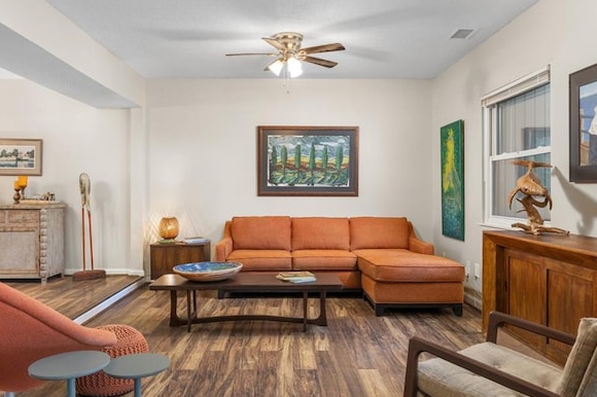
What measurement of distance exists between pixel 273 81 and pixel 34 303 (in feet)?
14.4

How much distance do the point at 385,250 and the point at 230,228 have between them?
193 cm

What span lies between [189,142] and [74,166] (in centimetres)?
156

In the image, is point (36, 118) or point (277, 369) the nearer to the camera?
point (277, 369)

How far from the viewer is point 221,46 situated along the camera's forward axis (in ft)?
14.0

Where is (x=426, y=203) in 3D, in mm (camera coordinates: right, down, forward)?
(1692, 61, 5616)

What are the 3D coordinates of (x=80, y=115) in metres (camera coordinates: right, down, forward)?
(-2.87, -1.09, 5.52)

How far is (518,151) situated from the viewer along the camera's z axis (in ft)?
12.5

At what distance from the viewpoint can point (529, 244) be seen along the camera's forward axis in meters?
2.65

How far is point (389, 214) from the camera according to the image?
559 cm

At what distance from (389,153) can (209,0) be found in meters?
3.16

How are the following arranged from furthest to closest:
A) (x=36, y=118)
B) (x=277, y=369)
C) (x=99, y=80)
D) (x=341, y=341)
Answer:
(x=36, y=118), (x=99, y=80), (x=341, y=341), (x=277, y=369)

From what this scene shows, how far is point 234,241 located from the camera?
521cm

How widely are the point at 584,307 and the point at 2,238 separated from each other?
18.7 ft

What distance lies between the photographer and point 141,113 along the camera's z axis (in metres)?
5.43

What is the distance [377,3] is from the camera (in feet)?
10.9

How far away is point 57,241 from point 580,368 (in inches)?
219

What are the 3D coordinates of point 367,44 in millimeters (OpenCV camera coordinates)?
(694, -1540, 4243)

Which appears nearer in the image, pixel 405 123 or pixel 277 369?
pixel 277 369

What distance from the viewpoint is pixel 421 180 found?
561 cm

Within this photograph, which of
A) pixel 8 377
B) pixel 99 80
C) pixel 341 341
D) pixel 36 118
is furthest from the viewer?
pixel 36 118

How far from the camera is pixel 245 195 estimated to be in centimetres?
552

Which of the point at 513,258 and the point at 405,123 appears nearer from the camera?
the point at 513,258
